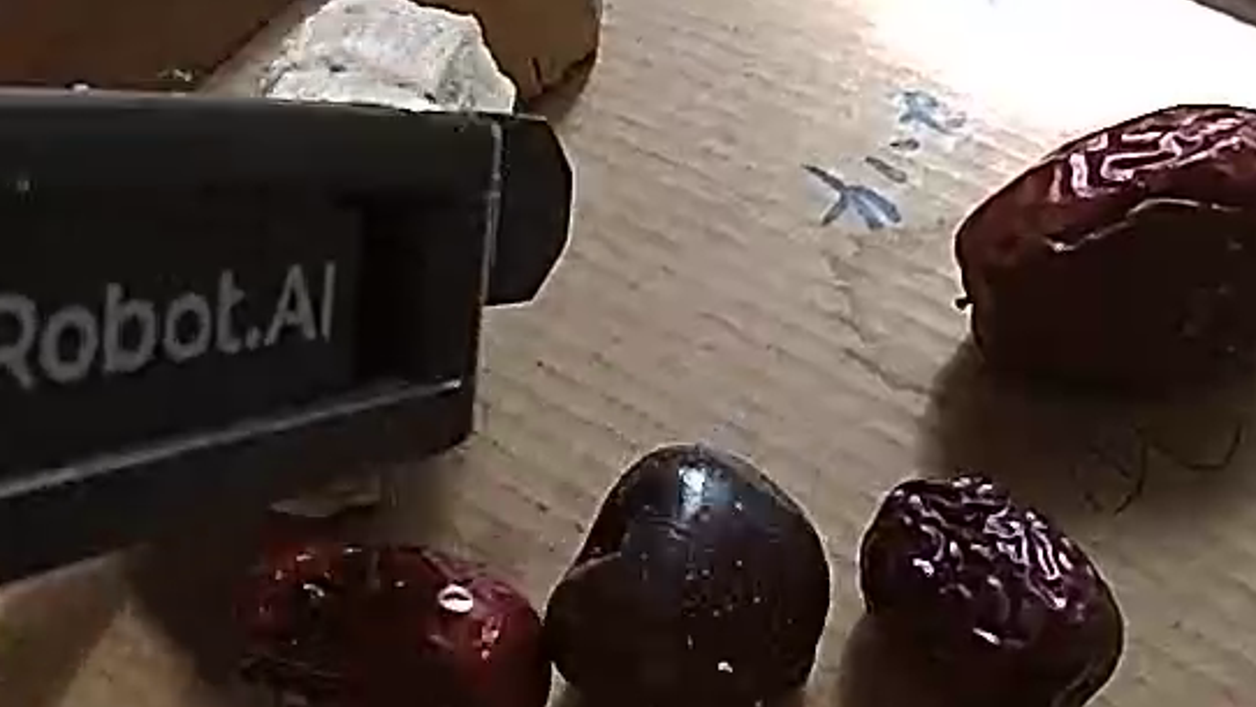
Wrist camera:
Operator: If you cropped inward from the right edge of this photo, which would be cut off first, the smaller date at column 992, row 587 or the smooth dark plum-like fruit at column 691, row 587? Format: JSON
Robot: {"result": "the smaller date"}
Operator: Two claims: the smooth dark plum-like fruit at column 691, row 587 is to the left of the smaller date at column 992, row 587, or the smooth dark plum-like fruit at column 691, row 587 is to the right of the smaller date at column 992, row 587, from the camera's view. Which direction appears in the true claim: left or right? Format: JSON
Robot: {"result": "left"}
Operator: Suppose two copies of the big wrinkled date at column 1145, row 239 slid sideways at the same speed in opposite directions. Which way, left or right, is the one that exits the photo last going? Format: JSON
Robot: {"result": "left"}
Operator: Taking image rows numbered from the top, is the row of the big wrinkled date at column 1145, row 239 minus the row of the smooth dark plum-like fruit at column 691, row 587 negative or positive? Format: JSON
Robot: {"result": "negative"}
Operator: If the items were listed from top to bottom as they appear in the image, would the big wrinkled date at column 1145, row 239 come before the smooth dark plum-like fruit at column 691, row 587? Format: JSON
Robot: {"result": "yes"}
